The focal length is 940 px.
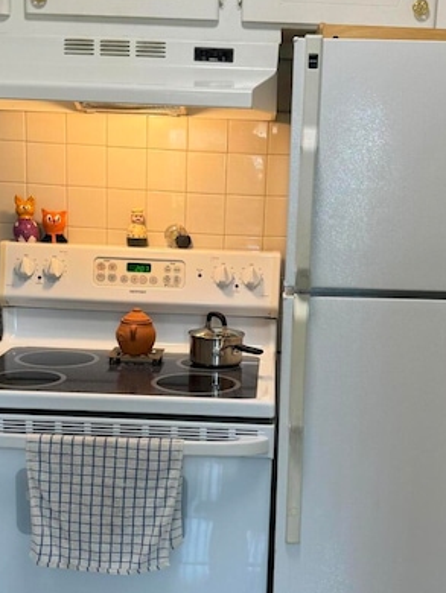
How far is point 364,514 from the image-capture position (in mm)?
1950

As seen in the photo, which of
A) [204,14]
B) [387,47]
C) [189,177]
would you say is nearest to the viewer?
[387,47]

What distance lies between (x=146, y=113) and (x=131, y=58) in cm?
33

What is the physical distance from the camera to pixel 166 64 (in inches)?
89.6

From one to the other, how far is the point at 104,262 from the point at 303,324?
858 millimetres

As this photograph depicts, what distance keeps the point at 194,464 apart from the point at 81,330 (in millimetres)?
713

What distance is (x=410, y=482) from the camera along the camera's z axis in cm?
194

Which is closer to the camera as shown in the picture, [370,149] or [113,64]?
[370,149]

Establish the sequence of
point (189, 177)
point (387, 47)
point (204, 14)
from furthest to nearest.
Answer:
point (189, 177), point (204, 14), point (387, 47)

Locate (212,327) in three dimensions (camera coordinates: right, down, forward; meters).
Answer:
(-0.03, 0.08, 2.39)

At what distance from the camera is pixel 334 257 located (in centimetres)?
189

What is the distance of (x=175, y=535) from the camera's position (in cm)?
203

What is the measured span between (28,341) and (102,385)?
53 cm

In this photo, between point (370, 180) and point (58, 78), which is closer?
point (370, 180)

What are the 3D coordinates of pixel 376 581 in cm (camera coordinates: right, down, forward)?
(33, 62, 197)

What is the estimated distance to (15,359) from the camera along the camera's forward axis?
95.5 inches

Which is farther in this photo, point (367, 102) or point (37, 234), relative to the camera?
point (37, 234)

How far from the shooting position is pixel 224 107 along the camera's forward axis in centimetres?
226

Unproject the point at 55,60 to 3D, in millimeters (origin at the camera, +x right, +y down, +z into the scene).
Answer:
(-393, -551, 2298)

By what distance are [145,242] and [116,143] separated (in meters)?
0.28

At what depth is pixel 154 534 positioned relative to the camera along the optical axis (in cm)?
201

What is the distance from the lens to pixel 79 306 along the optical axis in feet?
8.53

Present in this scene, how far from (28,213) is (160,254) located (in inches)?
15.6
